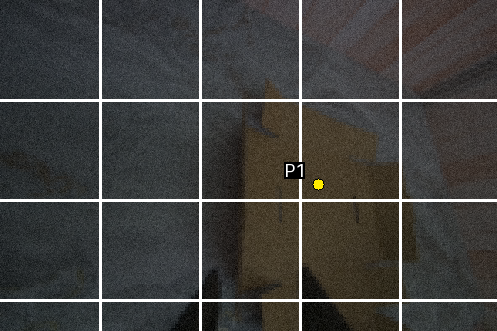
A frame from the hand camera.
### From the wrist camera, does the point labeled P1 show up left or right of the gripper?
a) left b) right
b

